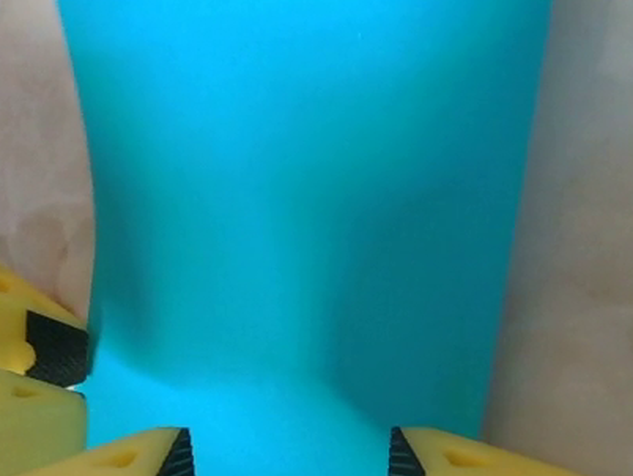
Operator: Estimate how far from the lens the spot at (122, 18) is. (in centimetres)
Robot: 13.1 cm
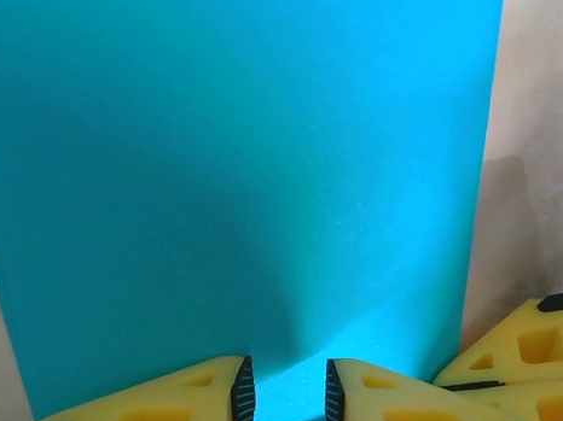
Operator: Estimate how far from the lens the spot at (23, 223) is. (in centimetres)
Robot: 6.6 cm
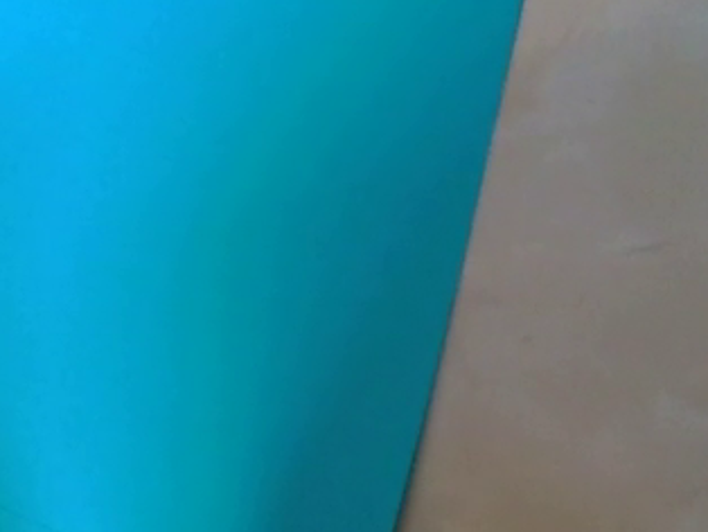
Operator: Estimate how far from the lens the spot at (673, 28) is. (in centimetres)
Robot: 7.0 cm
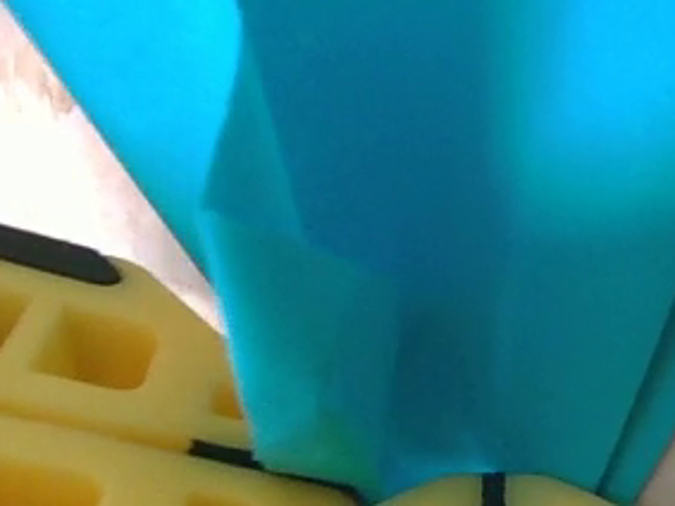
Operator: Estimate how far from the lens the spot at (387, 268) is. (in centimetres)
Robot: 8.2 cm
